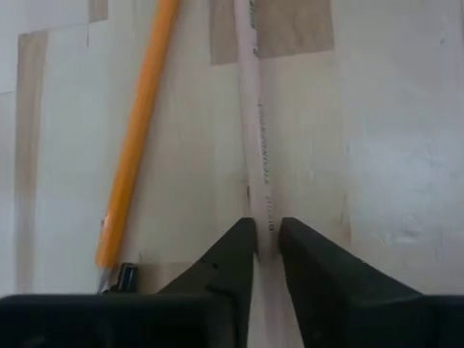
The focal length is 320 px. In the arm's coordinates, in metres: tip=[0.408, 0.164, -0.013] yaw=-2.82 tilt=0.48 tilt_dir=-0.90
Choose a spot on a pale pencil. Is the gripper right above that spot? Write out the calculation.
Pale pencil: at (256, 126)
Where the gripper would land: (268, 229)
Gap right in the image ≈ -0.004 m
Gap up in the image ≈ 0.036 m
Image right, in the arm's axes = (cos(yaw), sin(yaw)) = (cos(-2.82), sin(-2.82)) = (-0.949, -0.316)
Image up, in the arm's axes = (-sin(yaw), cos(yaw)) = (0.316, -0.949)
Move = gap right × image right + gap up × image up = -0.004 × (-0.949, -0.316) + 0.036 × (0.316, -0.949) = (0.015, -0.033) m
Goal = tip + move = (0.408, 0.164) + (0.015, -0.033) = (0.423, 0.131) m
Length of the move = √(0.015² + (-0.033)²) = 0.036 m
Lined up (within 0.02 m)? 0.036 ≥ 0.02, so no
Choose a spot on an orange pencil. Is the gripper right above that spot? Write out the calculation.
Orange pencil: at (138, 126)
Where the gripper would land: (268, 229)
Gap right in the image ≈ -0.046 m
Gap up in the image ≈ 0.038 m
Image right, in the arm's axes = (cos(yaw), sin(yaw)) = (cos(-2.82), sin(-2.82)) = (-0.949, -0.316)
Image up, in the arm's axes = (-sin(yaw), cos(yaw)) = (0.316, -0.949)
Move = gap right × image right + gap up × image up = -0.046 × (-0.949, -0.316) + 0.038 × (0.316, -0.949) = (0.056, -0.022) m
Goal = tip + move = (0.408, 0.164) + (0.056, -0.022) = (0.464, 0.142) m
Length of the move = √(0.056² + (-0.022)²) = 0.060 m
Lined up (within 0.02 m)? 0.060 ≥ 0.02, so no
